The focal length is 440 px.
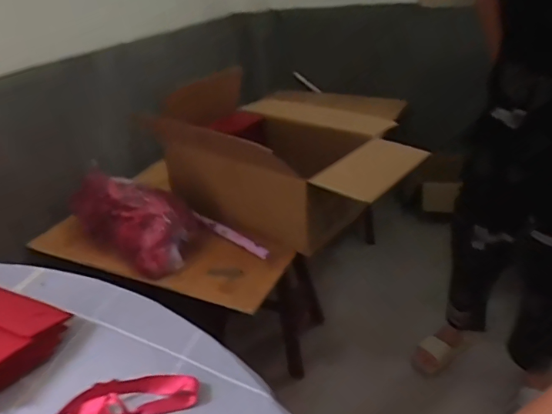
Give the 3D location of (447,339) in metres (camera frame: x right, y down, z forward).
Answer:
(0.629, 0.487, 1.628)

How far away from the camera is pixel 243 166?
4.229 feet

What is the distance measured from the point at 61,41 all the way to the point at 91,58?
26.94 inches

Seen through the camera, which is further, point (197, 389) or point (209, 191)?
point (209, 191)

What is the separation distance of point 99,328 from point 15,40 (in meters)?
1.03

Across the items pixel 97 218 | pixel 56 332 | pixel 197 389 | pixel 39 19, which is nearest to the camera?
pixel 197 389

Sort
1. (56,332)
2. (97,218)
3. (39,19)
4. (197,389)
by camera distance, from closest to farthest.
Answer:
(197,389)
(56,332)
(39,19)
(97,218)

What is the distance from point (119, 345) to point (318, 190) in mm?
707

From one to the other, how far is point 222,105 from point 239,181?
604mm

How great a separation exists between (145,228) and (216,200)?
0.27m

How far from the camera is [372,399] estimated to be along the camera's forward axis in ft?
4.49

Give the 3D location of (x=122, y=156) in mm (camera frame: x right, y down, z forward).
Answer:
(-724, -237, 2086)

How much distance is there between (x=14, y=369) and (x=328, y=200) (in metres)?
0.81

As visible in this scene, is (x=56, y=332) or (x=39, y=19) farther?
(x=39, y=19)

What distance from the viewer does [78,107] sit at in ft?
6.38

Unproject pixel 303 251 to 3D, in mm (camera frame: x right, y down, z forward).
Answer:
(82, 131, 1311)

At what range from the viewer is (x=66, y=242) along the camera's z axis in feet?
4.72

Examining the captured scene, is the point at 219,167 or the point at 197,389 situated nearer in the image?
the point at 197,389

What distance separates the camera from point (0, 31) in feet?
4.03

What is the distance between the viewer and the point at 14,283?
0.71 metres

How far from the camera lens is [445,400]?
4.137ft

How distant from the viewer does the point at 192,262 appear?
1.28 meters

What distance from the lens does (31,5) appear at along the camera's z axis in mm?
1217
